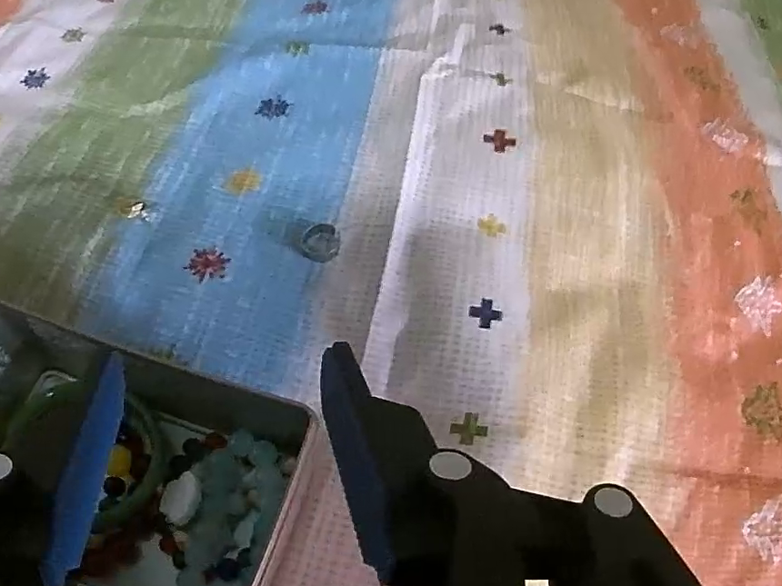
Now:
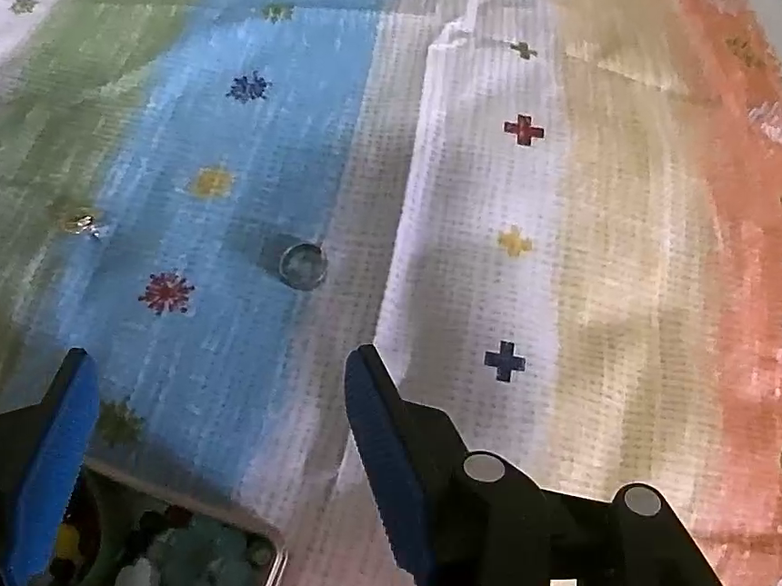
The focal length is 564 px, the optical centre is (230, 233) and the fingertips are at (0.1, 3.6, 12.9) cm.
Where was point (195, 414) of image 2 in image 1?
[231, 357]
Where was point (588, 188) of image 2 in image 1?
[553, 185]
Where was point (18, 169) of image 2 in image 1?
[76, 167]
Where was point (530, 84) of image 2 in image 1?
[505, 106]
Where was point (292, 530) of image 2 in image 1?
[314, 449]
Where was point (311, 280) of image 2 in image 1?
[326, 253]
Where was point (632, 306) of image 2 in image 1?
[593, 278]
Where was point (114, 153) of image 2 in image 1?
[159, 158]
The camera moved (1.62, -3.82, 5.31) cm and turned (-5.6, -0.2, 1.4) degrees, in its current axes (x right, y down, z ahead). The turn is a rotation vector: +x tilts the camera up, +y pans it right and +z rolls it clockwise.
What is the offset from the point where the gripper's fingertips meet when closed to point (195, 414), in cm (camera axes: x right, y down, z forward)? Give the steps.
Same point in image 1: (231, 357)
Lens distortion: small
With the camera's turn undone = (231, 357) rotated by (5.6, 0.2, -1.4) degrees = (235, 300)
Shift in y = 300 − 414 = -114 px
Pixels from centre = 300 − 233 = 67 px
Depth = (focal length × move down − pixels from centre × move ahead) ÷ shift = (564 × (-3.82) − 67 × 5.31) ÷ (-114) = (-2154.48 − 355.77) ÷ (-114) = -2510.25 ÷ (-114) = 22.0 cm
Right of the camera ≈ -1.4 cm
Down from the camera ≈ 7.3 cm
From the fingertips = (right, down, depth) − fingertips = (-1.4, 7.3, 22.0) − (0.1, 3.6, 12.9) = (-1.5, 3.7, 9.1) cm
Would the fingertips close on that exact spot? no
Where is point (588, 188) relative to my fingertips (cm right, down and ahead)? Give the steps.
Same point in image 1: (553, 185)
Lens distortion: large, but it mostly cancels out here
With the camera's turn undone = (553, 185) rotated by (5.6, 0.2, -1.4) degrees = (558, 121)
Shift in y = 121 − 188 = -67 px
Pixels from centre = 121 − 233 = -112 px
Depth = (focal length × move down − pixels from centre × move ahead) ÷ shift = (564 × (-3.82) − (-112) × 5.31) ÷ (-67) = (-2154.48 − (-594.72)) ÷ (-67) = -1559.76 ÷ (-67) = 23.3 cm
Right of the camera ≈ 17.4 cm
Down from the camera ≈ -2.2 cm
From the fingertips = (right, down, depth) − fingertips = (17.4, -2.2, 23.3) − (0.1, 3.6, 12.9) = (17.3, -5.8, 10.4) cm
Would the fingertips close on that exact spot? no
